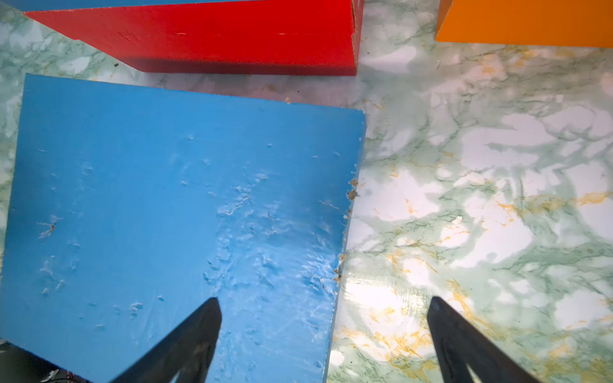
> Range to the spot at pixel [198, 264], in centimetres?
16.9
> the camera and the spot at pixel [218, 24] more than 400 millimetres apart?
no
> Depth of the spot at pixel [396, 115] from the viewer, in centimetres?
25.6
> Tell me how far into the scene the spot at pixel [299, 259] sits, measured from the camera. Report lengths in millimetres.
153
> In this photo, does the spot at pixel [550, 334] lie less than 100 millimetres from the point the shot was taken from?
no
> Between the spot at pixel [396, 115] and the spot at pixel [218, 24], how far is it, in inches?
8.0
